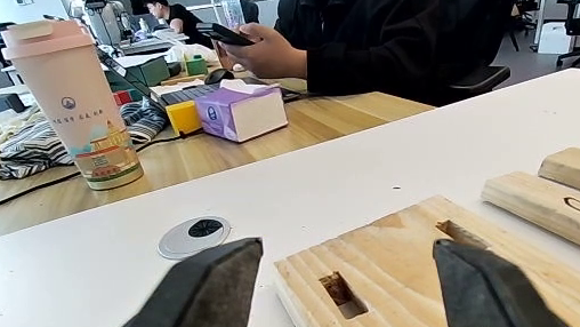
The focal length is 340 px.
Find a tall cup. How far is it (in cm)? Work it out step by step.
Location: (51, 54)
Edge pixels: (48, 119), (105, 81)
Apparent size = sqrt((105 - 48)^2 + (119 - 81)^2) = 69 px
Actual size ≈ 7.5 cm
Distance = focal length * actual size / apparent size = 340 * 7.5 / 69 = 37.0 cm
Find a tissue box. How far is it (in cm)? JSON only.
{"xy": [240, 113], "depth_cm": 51.5}
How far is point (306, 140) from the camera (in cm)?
50.9
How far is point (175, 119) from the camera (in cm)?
57.4
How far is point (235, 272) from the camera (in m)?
0.08
